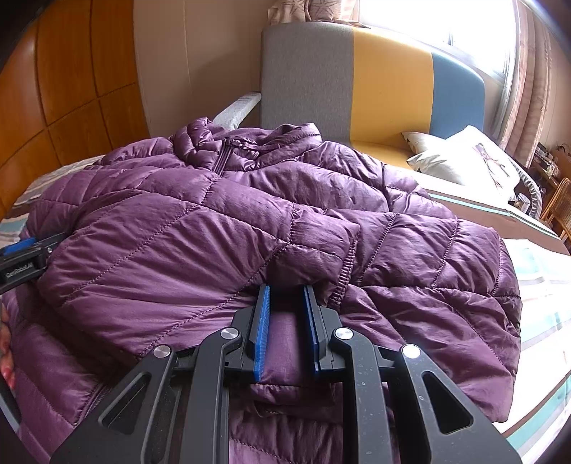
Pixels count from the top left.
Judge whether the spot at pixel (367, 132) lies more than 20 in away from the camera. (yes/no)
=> yes
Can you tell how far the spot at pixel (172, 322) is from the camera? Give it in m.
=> 0.096 m
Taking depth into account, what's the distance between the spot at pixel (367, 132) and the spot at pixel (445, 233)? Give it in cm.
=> 84.5 cm
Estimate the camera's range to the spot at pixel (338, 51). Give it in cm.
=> 65.9 cm
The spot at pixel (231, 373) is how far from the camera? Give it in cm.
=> 6.5 cm
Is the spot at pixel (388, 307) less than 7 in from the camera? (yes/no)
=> yes
